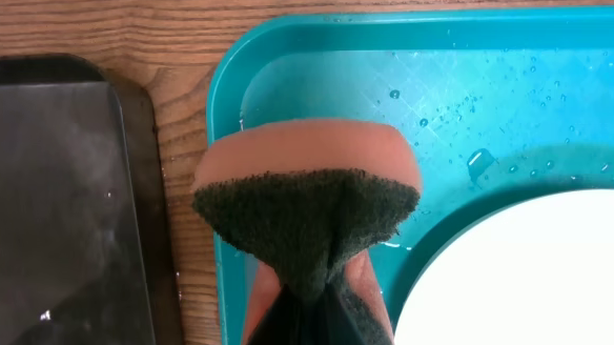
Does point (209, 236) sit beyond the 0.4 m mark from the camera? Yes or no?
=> No
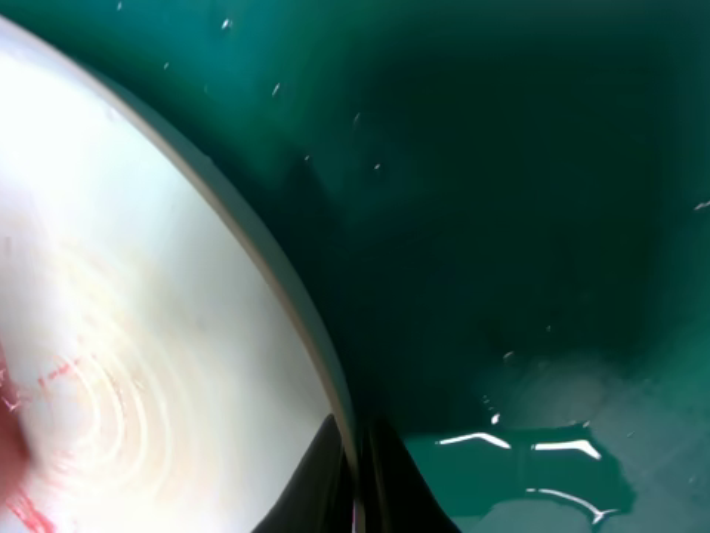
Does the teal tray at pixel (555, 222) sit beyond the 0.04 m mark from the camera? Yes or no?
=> Yes
